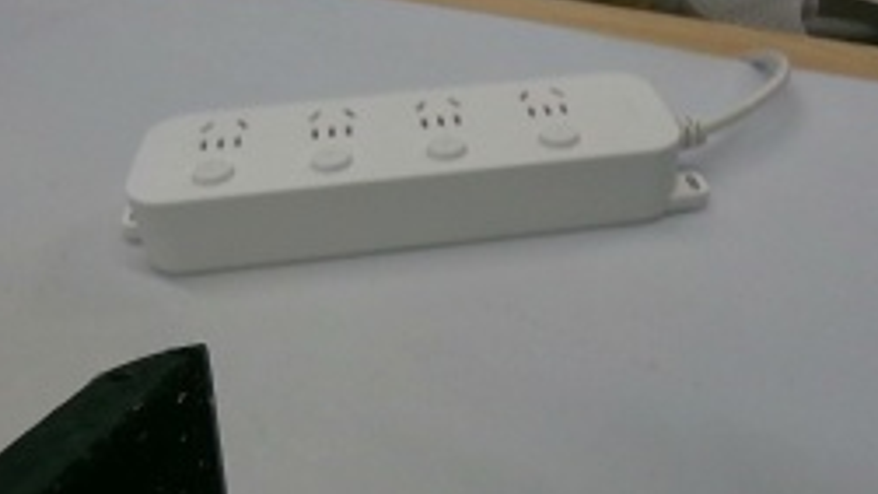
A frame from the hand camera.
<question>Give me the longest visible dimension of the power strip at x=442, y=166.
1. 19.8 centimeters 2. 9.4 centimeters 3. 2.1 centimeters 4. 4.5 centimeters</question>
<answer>1. 19.8 centimeters</answer>
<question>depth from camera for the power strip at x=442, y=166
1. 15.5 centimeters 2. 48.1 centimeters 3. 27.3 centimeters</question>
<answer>3. 27.3 centimeters</answer>
